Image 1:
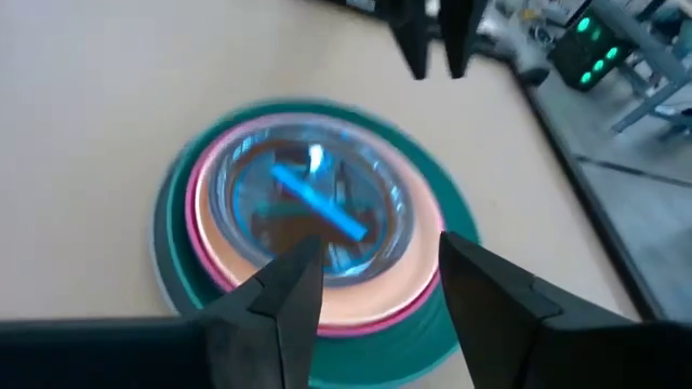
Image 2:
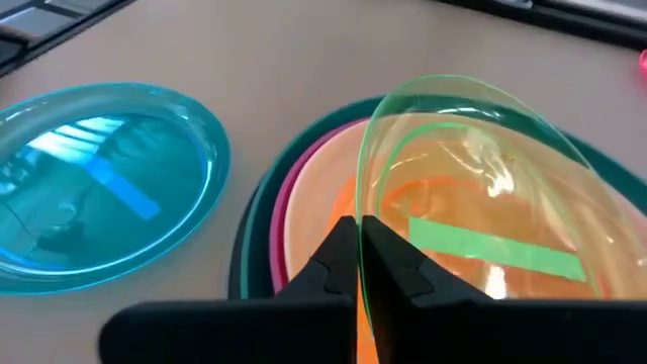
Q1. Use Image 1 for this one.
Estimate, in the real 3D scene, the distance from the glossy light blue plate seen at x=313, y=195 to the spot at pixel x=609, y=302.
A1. 345 mm.

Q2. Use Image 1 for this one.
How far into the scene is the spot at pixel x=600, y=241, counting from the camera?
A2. 435 mm.

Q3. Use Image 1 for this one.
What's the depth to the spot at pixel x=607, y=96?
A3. 3139 mm.

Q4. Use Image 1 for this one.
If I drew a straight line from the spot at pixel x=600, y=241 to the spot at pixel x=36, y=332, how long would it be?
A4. 531 mm.

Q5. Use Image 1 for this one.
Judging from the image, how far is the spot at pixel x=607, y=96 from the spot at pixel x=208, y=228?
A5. 3903 mm.

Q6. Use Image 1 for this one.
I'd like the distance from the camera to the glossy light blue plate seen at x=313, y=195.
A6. 285 mm.

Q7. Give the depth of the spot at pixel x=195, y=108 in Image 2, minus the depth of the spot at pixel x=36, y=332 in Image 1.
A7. 202 mm.

